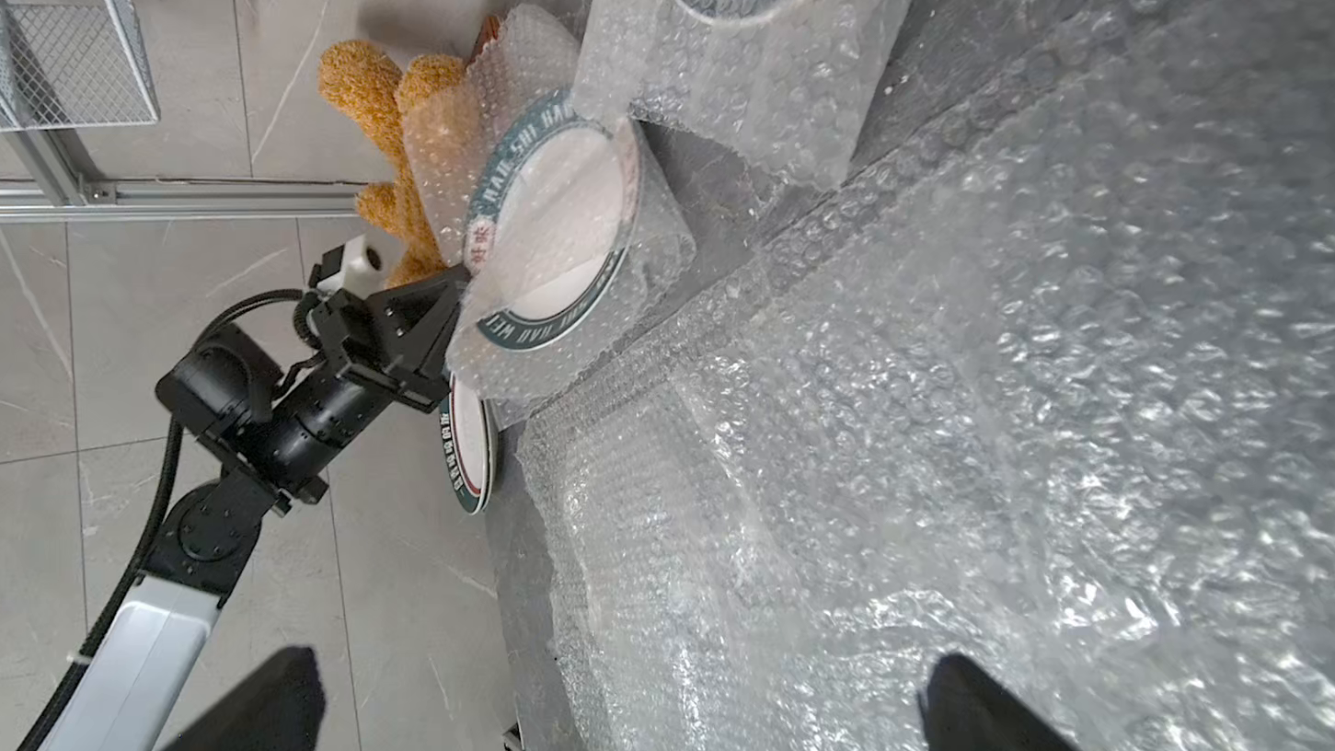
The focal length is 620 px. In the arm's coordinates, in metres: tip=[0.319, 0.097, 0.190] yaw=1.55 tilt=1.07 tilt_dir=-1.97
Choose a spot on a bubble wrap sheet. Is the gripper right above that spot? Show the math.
Bubble wrap sheet: pixel (1107, 415)
Going straight down, the gripper lands at: (1153, 472)
Error right in the picture ≈ -0.013 m
Error up in the picture ≈ 0.013 m
Picture right, in the arm's axes = (cos(yaw), sin(yaw)) = (cos(1.55), sin(1.55)) = (0.021, 1.000)
Picture up, in the arm's axes = (-sin(yaw), cos(yaw)) = (-1.000, 0.021)
Move = error right * picture right + error up * picture up = -0.013 * (0.021, 1.000) + 0.013 * (-1.000, 0.021) = (-0.013, -0.013) m
Target = tip + move = (0.319, 0.097) + (-0.013, -0.013) = (0.306, 0.084) m
Length of the move = sqrt((-0.013)^2 + (-0.013)^2) = 0.018 m
Lined up (within 0.02 m)? 0.018 < 0.02, so yes
